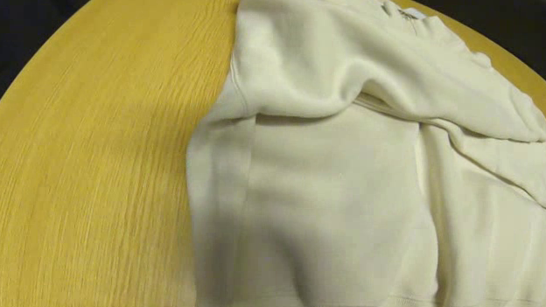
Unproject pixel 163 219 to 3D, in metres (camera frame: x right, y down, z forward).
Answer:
(-0.065, 0.043, 0.151)

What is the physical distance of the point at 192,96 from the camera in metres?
0.192

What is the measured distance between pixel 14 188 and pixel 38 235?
0.164 ft

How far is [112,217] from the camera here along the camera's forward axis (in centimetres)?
14.6

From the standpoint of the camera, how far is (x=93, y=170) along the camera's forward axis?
0.157m

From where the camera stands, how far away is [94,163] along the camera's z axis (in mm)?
159

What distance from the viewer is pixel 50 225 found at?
0.134 meters

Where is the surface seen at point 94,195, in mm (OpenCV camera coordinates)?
(-113, 25, 150)

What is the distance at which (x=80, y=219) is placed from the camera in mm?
141

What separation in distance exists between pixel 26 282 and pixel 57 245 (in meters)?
0.044

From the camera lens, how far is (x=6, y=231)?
12.5 cm

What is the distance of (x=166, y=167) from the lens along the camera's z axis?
0.166 meters

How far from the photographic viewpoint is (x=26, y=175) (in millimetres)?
145

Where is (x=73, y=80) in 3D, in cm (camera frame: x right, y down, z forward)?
(-16.1, -8.2, 18.6)
